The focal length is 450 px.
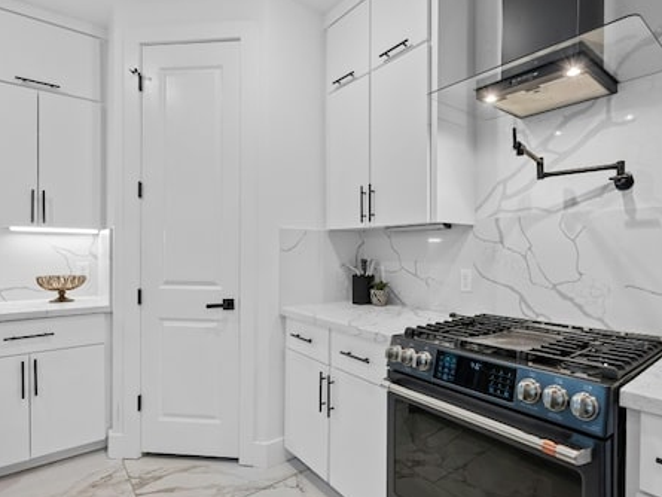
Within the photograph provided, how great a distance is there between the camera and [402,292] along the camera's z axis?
263cm

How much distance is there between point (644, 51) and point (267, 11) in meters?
2.04

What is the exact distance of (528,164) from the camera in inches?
77.2

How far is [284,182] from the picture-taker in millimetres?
2745

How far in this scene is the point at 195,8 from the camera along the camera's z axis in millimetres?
2778

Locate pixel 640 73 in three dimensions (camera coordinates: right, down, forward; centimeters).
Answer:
(112, -63, 153)

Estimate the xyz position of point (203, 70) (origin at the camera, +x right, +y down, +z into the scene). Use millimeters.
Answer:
(-735, -1040, 2755)

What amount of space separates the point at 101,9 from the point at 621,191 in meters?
3.13

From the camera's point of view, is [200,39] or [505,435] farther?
[200,39]

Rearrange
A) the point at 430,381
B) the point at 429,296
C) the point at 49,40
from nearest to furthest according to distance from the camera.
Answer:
the point at 430,381 → the point at 429,296 → the point at 49,40

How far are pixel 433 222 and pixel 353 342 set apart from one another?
66cm

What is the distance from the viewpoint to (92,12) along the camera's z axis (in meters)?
3.03

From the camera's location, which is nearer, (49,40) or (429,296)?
(429,296)

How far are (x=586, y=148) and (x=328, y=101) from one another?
1.59 m

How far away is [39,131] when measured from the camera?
2.99m

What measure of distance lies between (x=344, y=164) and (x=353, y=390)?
1292 mm

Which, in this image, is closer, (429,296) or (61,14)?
(429,296)

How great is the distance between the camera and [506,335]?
1.60 meters

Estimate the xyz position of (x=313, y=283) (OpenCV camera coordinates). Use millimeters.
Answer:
(-98, 214, 2791)

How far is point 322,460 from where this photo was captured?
7.37 feet

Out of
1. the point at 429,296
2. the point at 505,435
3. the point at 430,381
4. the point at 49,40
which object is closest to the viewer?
the point at 505,435

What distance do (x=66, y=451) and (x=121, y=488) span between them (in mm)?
585

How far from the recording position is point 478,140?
219 centimetres
